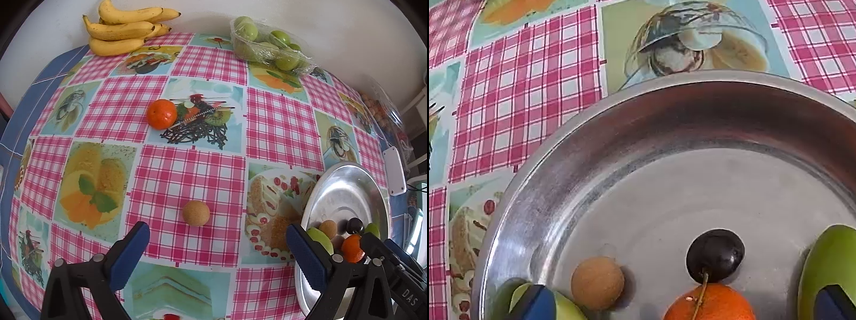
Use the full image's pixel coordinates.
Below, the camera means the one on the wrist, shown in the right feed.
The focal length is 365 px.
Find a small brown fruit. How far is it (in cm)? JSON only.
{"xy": [598, 283], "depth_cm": 16.5}
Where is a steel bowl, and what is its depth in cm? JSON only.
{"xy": [833, 116], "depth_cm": 16.4}
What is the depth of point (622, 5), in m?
0.25
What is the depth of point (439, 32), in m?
0.29
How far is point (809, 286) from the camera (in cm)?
14.7
